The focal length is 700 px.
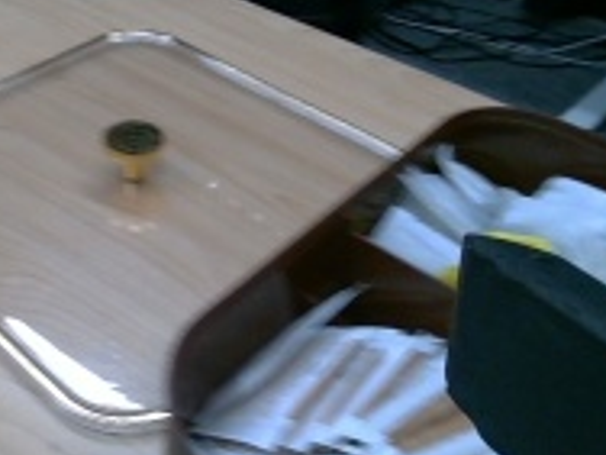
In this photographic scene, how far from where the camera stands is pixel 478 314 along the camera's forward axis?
0.328ft

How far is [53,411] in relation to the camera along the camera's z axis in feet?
0.870

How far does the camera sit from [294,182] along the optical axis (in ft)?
1.306

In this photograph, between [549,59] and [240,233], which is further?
[549,59]

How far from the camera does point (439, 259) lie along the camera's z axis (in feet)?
0.988

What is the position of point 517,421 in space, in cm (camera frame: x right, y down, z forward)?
(2.5, 2.4, 9.4)

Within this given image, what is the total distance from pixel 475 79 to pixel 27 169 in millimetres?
1680

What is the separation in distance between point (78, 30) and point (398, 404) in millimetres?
373

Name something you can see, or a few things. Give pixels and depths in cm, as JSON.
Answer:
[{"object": "sachets", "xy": [372, 388], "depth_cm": 26.0}]

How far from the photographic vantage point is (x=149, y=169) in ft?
1.270

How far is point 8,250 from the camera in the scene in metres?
0.325

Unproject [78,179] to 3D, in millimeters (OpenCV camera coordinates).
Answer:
(-123, -27, 372)

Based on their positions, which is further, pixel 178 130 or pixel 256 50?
pixel 256 50

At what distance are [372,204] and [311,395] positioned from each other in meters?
0.091

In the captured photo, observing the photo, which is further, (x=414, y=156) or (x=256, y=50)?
(x=256, y=50)

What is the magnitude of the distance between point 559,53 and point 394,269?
6.359ft

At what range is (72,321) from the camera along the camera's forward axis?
0.300m

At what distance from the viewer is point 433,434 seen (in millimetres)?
243
